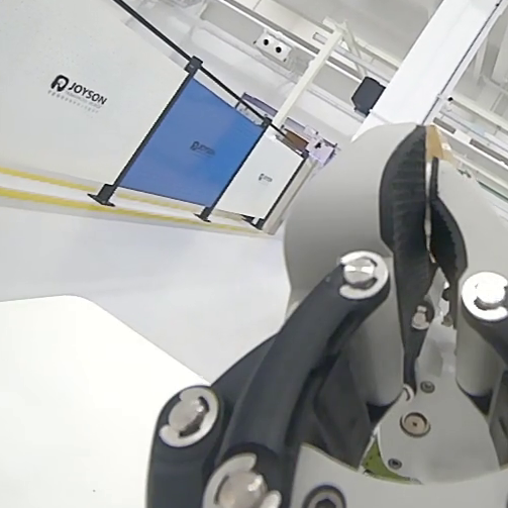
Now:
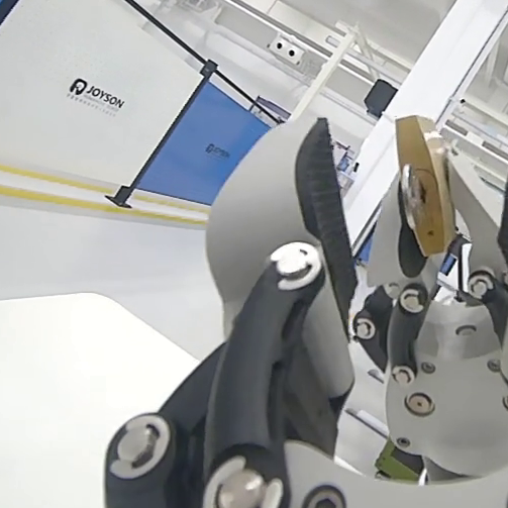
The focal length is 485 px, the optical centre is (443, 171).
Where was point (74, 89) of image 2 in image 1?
[55, 85]
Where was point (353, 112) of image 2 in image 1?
[340, 109]
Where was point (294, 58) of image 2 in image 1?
[281, 54]
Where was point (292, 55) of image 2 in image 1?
[279, 51]
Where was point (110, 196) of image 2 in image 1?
[93, 194]
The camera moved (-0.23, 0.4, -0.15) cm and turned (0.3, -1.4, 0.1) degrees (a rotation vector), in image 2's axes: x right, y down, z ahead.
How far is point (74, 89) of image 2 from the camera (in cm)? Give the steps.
Same point in image 1: (55, 85)
Lens distortion: too large to triangulate
Depth ≈ 248.1 cm
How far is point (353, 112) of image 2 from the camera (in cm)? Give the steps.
Same point in image 1: (340, 109)
Lens distortion: small
With the camera's turn undone = (340, 109) rotated by (-0.3, 1.4, -0.1) degrees = (352, 112)
Parallax in x = 352 - 353 = -1 px, too small to triangulate
Depth ≈ 665.8 cm
